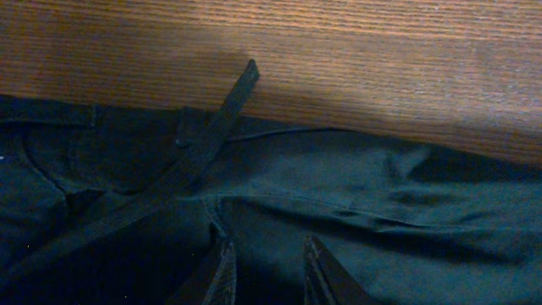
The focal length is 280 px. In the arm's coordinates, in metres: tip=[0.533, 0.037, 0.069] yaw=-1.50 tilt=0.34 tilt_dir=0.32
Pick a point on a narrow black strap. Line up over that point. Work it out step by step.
Narrow black strap: at (212, 127)
Where the gripper would land: (278, 204)
Gap right in the picture ≈ -0.028 m
Gap up in the picture ≈ 0.041 m
Picture right, in the arm's axes = (cos(yaw), sin(yaw)) = (cos(-1.50), sin(-1.50)) = (0.071, -0.997)
Picture up, in the arm's axes = (-sin(yaw), cos(yaw)) = (0.997, 0.071)
Move = gap right × picture right + gap up × picture up = -0.028 × (0.071, -0.997) + 0.041 × (0.997, 0.071) = (0.039, 0.031) m
New position = tip + move = (0.533, 0.037) + (0.039, 0.031) = (0.572, 0.068) m
Distance to move = √(0.039² + 0.031²) = 0.050 m
Already lined up (within 0.02 m)? 0.050 ≥ 0.02, so no
